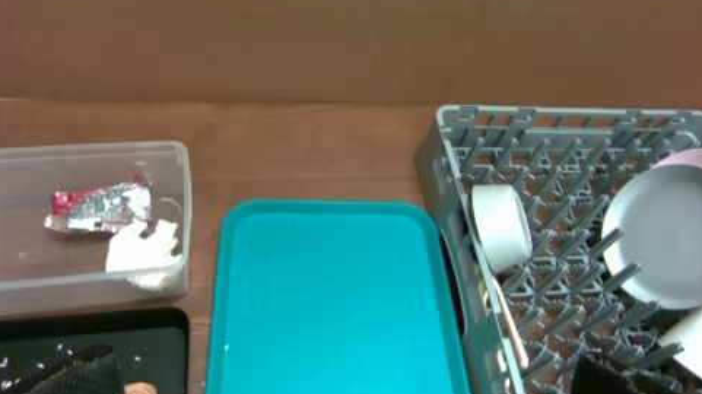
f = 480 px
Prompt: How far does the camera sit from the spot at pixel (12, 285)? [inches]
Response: 18.8 in

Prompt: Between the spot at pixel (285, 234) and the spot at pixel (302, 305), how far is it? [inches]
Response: 4.3 in

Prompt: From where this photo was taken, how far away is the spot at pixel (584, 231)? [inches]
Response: 27.0 in

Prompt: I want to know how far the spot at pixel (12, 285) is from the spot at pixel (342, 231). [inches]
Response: 15.4 in

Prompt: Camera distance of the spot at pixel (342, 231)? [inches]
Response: 26.6 in

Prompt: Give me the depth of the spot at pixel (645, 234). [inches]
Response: 25.3 in

